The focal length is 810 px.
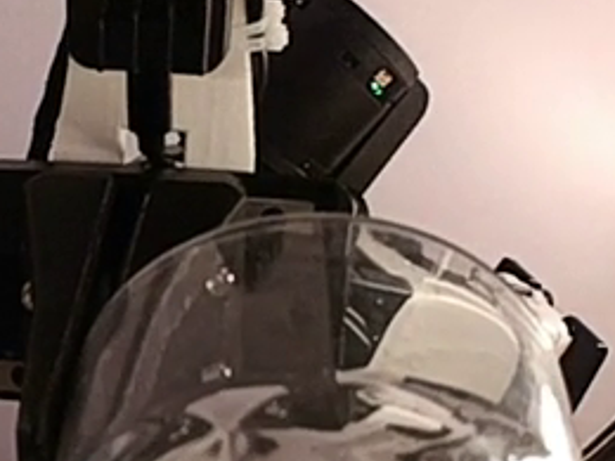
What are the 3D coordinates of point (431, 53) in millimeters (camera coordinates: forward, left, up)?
(738, -114, 165)

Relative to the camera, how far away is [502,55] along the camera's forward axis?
748 millimetres

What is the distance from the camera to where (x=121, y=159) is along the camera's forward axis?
20.0 centimetres

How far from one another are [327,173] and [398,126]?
0.120 ft

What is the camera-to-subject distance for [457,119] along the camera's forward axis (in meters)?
0.751

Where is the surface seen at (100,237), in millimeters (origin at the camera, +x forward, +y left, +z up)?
(156, 41, -1)

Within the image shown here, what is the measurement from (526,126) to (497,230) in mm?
105

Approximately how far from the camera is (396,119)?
28.1cm

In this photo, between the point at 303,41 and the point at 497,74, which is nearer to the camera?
the point at 303,41

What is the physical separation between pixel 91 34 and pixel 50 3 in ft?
1.831

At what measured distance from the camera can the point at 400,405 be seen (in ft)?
0.283

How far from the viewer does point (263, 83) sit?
0.819ft

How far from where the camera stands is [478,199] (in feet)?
2.510

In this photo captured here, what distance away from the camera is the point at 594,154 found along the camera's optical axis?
777 millimetres

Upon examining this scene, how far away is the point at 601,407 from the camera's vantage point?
828 millimetres

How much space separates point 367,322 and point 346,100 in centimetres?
16.5

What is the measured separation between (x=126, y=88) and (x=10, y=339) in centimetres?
6.8

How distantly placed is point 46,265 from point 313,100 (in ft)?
0.414

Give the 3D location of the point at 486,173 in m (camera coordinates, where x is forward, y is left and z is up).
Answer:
(0.762, -0.170, 0.055)
